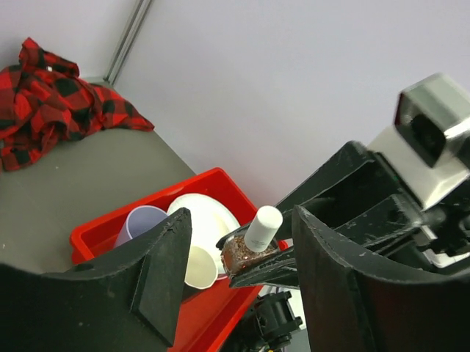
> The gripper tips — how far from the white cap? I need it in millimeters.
22 millimetres
